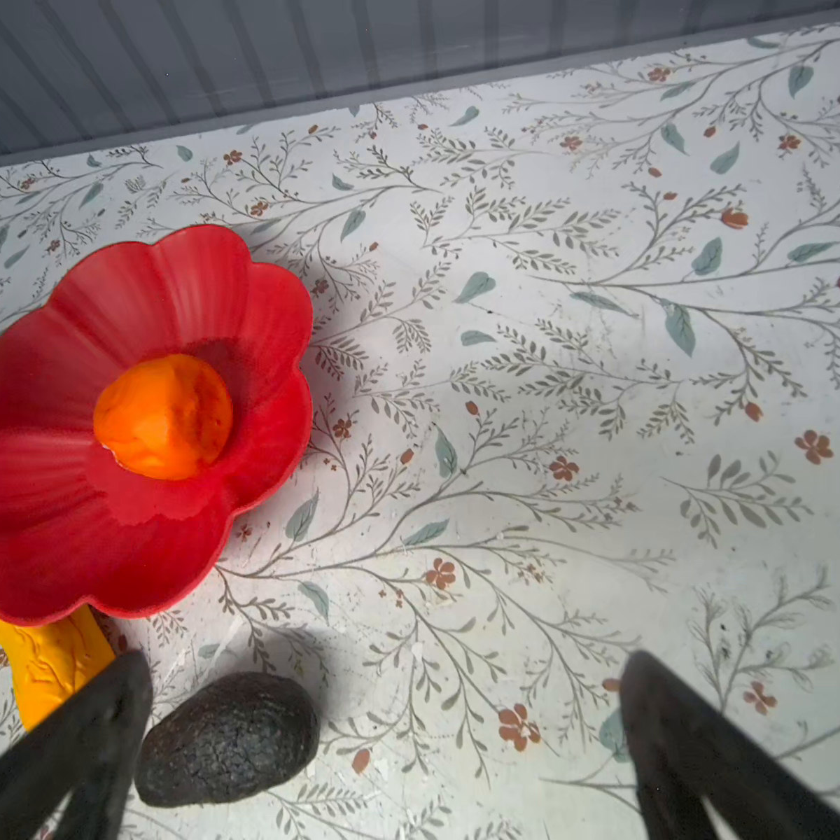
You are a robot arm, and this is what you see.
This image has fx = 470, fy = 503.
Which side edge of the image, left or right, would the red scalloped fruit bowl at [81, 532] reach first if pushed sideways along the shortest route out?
Left.
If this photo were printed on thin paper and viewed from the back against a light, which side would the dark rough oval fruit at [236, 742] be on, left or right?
Right.
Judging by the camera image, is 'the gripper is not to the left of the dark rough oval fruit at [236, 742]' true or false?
True.
